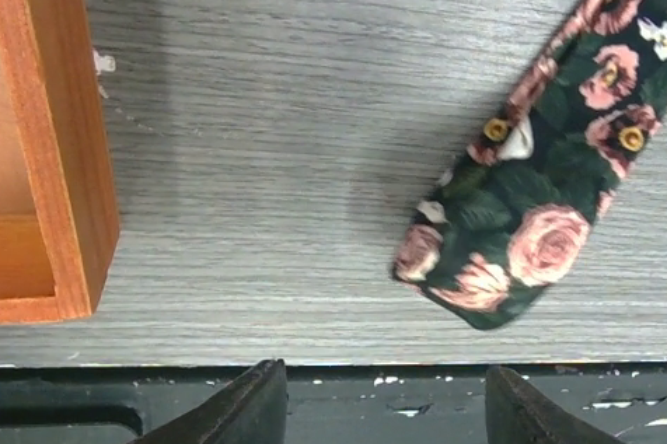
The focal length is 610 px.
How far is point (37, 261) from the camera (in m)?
0.147
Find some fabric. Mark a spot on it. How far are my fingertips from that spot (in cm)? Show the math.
Where the fingertips would meet: at (383, 379), depth: about 14.9 cm
Fabric: at (506, 214), depth: about 17.8 cm
Forward = object depth - fingertip depth = 17.8 - 14.9 = 2.9 cm
Right of the fingertips: about 3.6 cm
Down from the fingertips: about -4.5 cm
Total distance = sqrt(forward^2 + right^2 + down^2) = sqrt(2.9^2 + 3.6^2 + (-4.5)^2) = 6.5 cm
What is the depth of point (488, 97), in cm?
18.2
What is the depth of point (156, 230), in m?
0.182
